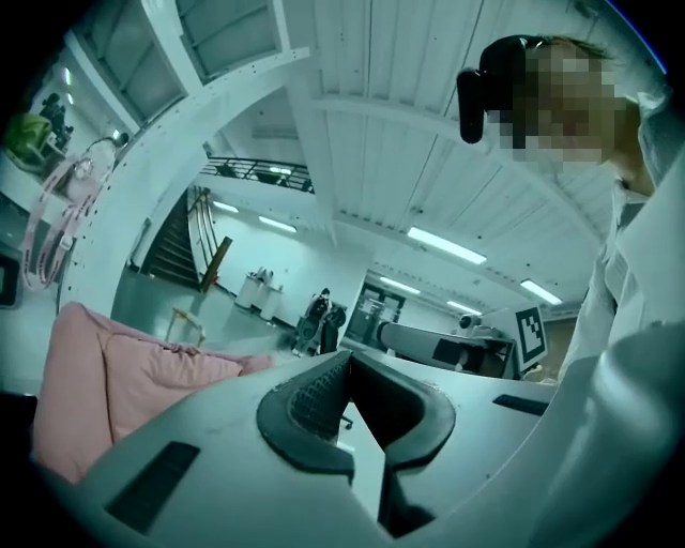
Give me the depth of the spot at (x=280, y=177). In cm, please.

about 351.4 centimeters

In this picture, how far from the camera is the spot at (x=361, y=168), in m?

about 1.874 meters

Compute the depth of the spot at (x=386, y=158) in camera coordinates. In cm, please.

about 160.8 centimeters

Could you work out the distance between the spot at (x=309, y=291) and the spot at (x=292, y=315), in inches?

about 26.1 inches

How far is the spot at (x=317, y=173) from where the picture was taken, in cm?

about 196.8 centimeters

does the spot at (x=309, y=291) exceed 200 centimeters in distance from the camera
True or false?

true

